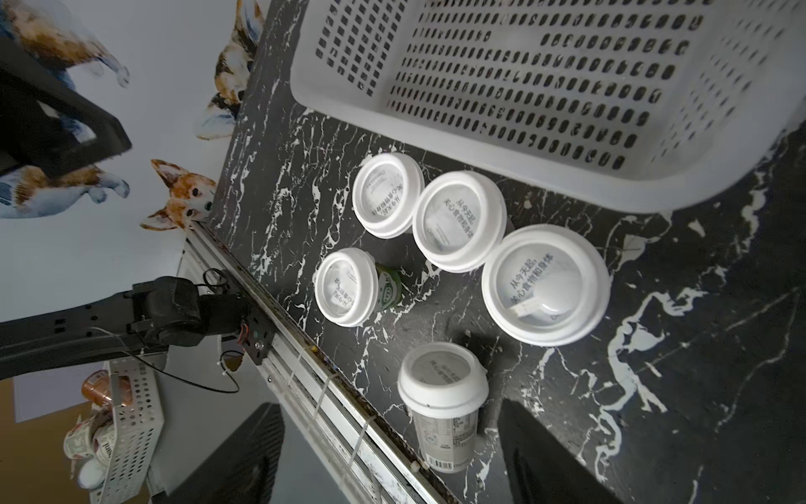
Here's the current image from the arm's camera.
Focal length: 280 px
xyz of the yogurt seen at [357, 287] relative to the camera, in centimetres, axes x right, y down, z forward.

[-3.0, 2.8, 25.6]

